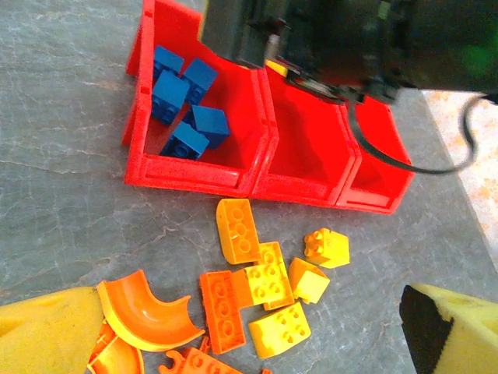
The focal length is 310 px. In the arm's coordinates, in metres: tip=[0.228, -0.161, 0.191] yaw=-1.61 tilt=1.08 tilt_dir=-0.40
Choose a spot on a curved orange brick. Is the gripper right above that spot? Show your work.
Curved orange brick: at (152, 325)
Going straight down, the gripper lands at: (128, 334)
Error right in the image ≈ 0.020 m
Error up in the image ≈ 0.008 m
Image right, in the arm's axes = (cos(yaw), sin(yaw)) = (cos(-1.61), sin(-1.61)) = (-0.039, -0.999)
Image up, in the arm's axes = (-sin(yaw), cos(yaw)) = (0.999, -0.039)
Move = error right × image right + error up × image up = 0.020 × (-0.039, -0.999) + 0.008 × (0.999, -0.039) = (0.007, -0.020) m
New position = tip + move = (0.228, -0.161) + (0.007, -0.020) = (0.235, -0.181) m
Length of the move = √(0.007² + (-0.020)²) = 0.021 m
Lined up (within 0.02 m)? 0.021 ≥ 0.02, so no
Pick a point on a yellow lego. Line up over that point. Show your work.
Yellow lego: at (275, 333)
Going straight down, the gripper lands at: (128, 334)
Error right in the image ≈ 0.131 m
Error up in the image ≈ 0.007 m
Image right, in the arm's axes = (cos(yaw), sin(yaw)) = (cos(-1.61), sin(-1.61)) = (-0.039, -0.999)
Image up, in the arm's axes = (-sin(yaw), cos(yaw)) = (0.999, -0.039)
Move = error right × image right + error up × image up = 0.131 × (-0.039, -0.999) + 0.007 × (0.999, -0.039) = (0.002, -0.131) m
New position = tip + move = (0.228, -0.161) + (0.002, -0.131) = (0.230, -0.292) m
Length of the move = √(0.002² + (-0.131)²) = 0.131 m
Already lined up (within 0.02 m)? 0.131 ≥ 0.02, so no
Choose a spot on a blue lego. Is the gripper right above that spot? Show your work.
Blue lego: at (199, 74)
Going straight down, the gripper lands at: (128, 334)
Error right in the image ≈ 0.027 m
Error up in the image ≈ 0.261 m
Image right, in the arm's axes = (cos(yaw), sin(yaw)) = (cos(-1.61), sin(-1.61)) = (-0.039, -0.999)
Image up, in the arm's axes = (-sin(yaw), cos(yaw)) = (0.999, -0.039)
Move = error right × image right + error up × image up = 0.027 × (-0.039, -0.999) + 0.261 × (0.999, -0.039) = (0.260, -0.037) m
New position = tip + move = (0.228, -0.161) + (0.260, -0.037) = (0.488, -0.198) m
Length of the move = √(0.260² + (-0.037)²) = 0.263 m
Lined up (within 0.02 m)? 0.263 ≥ 0.02, so no
